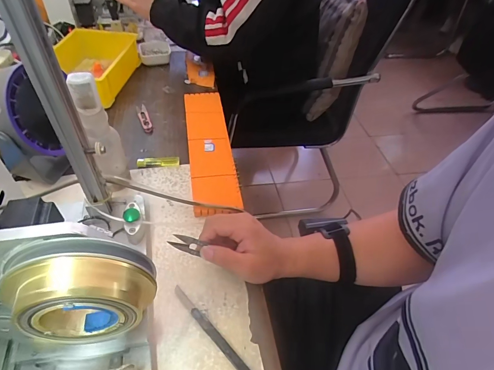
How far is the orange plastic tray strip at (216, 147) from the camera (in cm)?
60.0
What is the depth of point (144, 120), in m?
0.67
